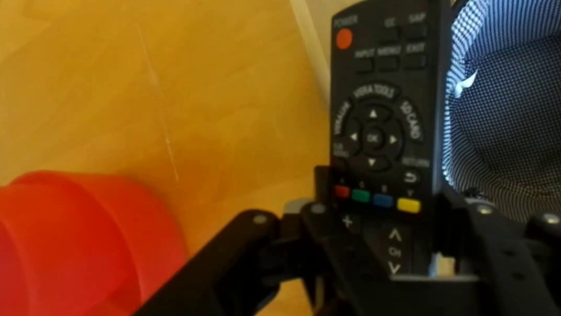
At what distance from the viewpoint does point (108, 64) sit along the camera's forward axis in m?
0.237

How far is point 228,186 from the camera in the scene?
21.3 centimetres

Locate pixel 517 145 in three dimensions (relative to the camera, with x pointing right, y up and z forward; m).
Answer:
(0.486, 0.026, 0.760)

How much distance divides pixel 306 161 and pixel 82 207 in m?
0.107

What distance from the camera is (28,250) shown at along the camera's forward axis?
0.522 ft

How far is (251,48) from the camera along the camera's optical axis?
0.636ft

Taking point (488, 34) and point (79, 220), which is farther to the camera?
point (488, 34)

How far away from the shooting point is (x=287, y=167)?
0.195m

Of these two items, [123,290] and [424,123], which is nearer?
[424,123]

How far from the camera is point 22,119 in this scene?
0.279m

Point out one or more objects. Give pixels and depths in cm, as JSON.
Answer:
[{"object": "check-lined basket", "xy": [537, 108], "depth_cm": 72.5}, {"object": "remote", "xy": [380, 119], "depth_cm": 13.5}]

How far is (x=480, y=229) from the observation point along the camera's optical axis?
0.355ft

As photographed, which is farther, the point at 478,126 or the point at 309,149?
the point at 478,126

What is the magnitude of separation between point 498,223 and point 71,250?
0.552 ft

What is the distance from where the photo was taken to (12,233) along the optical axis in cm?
15.8

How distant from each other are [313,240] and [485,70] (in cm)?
77.6

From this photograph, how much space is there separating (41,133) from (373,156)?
238 millimetres

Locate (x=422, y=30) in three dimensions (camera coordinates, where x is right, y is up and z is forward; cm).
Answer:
(4.6, 4.1, 12.1)
